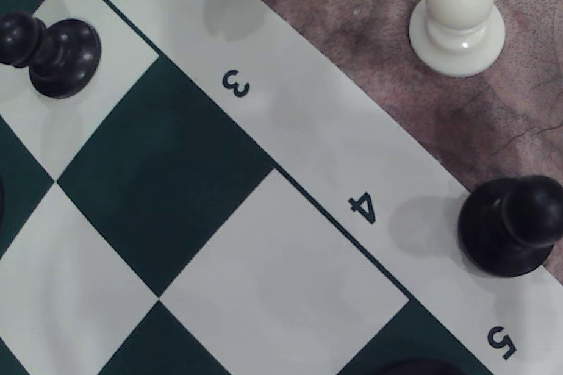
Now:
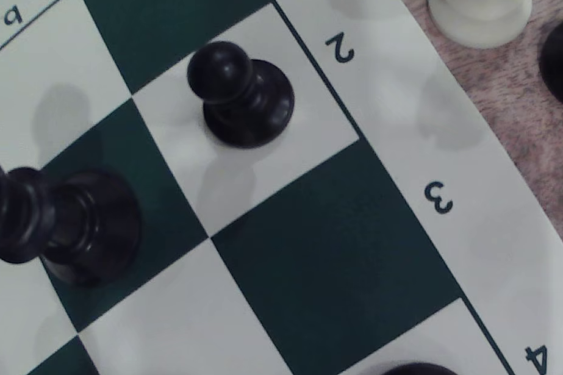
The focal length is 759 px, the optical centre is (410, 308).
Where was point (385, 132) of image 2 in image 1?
[179, 43]
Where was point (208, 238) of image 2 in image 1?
[55, 182]
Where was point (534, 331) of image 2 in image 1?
[353, 181]
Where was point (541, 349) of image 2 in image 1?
[364, 197]
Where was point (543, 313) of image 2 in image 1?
[357, 162]
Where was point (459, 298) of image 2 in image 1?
[274, 169]
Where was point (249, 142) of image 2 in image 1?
[70, 90]
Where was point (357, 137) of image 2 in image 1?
[157, 55]
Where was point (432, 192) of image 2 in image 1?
[229, 80]
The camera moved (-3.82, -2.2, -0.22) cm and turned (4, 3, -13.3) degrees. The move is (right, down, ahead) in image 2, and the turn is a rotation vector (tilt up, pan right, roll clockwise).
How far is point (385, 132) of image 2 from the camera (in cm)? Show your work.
Match in image 1: (179, 43)
Lens distortion: too large to triangulate
Estimated depth: about 14.8 cm
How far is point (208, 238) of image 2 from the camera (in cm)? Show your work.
Match in image 1: (55, 182)
Lens distortion: too large to triangulate
Estimated depth: about 14.9 cm
